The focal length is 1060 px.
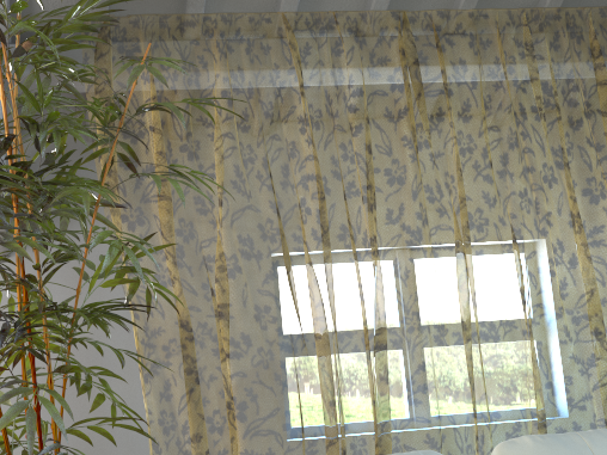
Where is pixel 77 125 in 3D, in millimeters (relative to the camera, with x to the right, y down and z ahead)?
(-726, -326, 3343)

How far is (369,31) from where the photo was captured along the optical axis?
10492 millimetres

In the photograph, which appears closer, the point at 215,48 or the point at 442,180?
the point at 215,48

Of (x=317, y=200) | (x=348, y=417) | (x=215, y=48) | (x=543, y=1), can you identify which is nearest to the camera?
(x=543, y=1)

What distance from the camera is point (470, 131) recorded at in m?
10.5

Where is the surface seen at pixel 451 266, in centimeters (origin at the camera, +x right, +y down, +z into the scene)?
(139, 37, 1025)

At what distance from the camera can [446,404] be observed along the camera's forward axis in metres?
9.67

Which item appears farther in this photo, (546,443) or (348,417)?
(348,417)

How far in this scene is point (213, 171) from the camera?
10.7 meters

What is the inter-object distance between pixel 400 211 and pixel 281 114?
1.63 metres

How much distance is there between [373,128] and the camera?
10.2 m

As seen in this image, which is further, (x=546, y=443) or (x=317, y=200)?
(x=317, y=200)

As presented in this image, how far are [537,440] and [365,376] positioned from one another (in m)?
7.19

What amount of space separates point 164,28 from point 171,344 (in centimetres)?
323

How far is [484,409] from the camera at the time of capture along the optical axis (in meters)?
9.27

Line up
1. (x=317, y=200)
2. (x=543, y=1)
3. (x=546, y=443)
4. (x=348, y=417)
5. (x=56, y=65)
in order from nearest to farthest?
(x=546, y=443) → (x=56, y=65) → (x=543, y=1) → (x=348, y=417) → (x=317, y=200)

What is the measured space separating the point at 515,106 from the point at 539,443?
6.90 metres

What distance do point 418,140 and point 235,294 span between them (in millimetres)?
2342

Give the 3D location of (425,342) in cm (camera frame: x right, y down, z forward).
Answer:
(111, 105, 989)

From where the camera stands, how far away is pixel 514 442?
2698mm

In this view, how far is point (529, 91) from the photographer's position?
34.2ft

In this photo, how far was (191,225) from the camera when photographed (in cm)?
1066

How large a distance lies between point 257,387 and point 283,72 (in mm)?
3072
